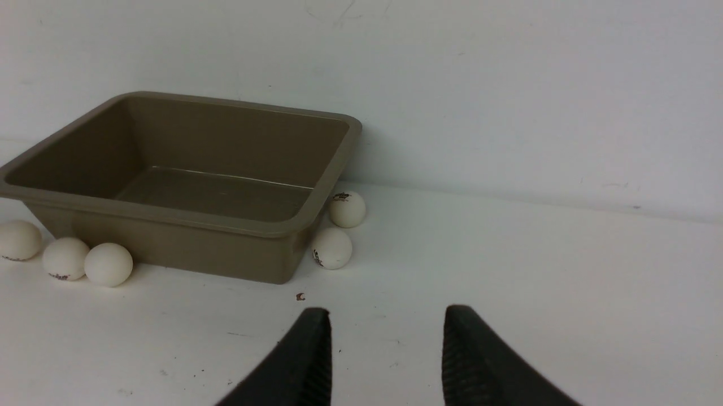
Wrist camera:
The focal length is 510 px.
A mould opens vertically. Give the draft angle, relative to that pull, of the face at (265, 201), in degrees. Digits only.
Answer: 89
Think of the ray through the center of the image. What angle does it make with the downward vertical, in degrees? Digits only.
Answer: 56
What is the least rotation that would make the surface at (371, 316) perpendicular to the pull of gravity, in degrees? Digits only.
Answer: 0
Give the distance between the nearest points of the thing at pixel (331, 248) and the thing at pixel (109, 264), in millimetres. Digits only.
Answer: 170
